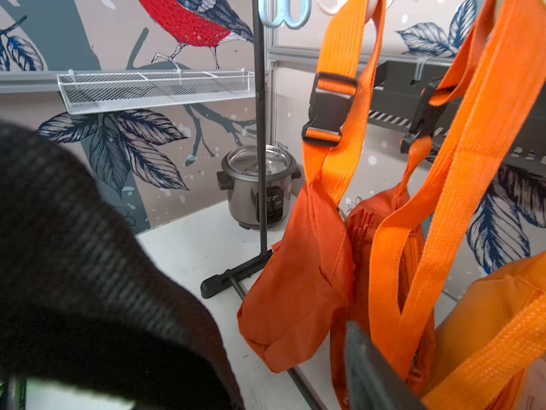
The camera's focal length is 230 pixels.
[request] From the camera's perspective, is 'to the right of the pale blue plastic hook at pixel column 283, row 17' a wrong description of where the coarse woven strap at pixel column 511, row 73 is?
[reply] No.
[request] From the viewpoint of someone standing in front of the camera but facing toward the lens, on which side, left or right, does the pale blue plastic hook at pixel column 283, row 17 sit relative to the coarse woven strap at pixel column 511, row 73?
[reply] Right.
